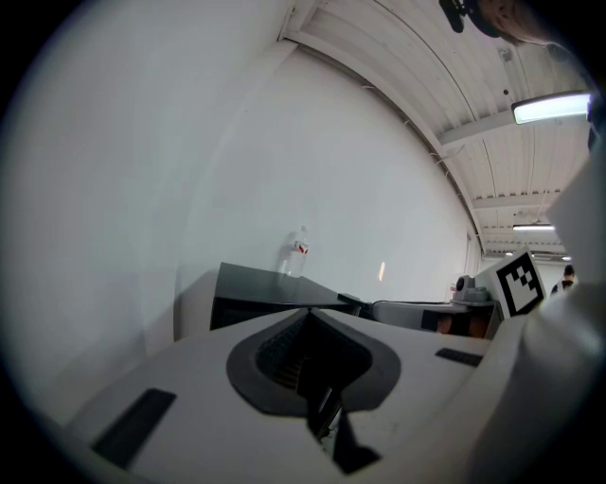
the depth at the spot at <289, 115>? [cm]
61.3
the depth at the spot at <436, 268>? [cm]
132.9
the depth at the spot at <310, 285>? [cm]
50.7
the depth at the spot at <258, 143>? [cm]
56.1
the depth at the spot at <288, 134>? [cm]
61.9
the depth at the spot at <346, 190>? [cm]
76.4
